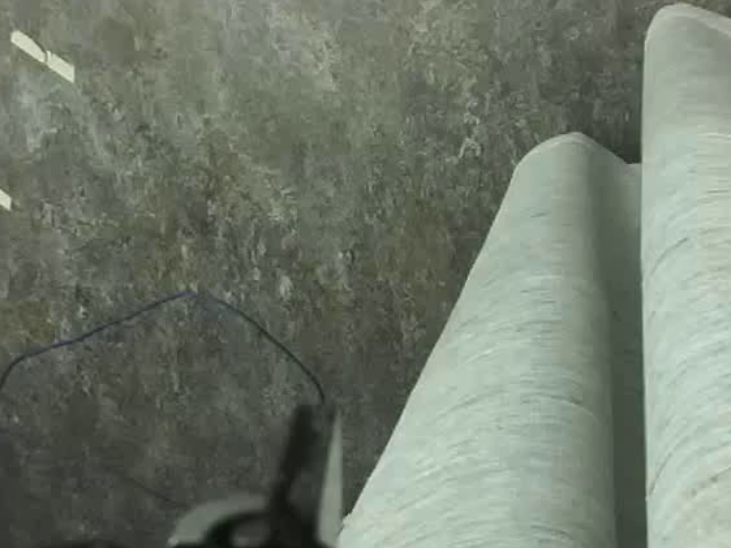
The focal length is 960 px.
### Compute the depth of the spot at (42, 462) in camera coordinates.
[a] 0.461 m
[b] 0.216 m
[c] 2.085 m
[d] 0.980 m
[c]

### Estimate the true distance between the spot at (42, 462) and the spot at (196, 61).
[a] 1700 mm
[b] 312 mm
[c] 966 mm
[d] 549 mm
[c]

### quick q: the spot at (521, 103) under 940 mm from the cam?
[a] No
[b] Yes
[a]

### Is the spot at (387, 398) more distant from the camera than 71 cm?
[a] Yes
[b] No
[a]

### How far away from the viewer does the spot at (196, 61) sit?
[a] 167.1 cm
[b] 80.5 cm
[a]

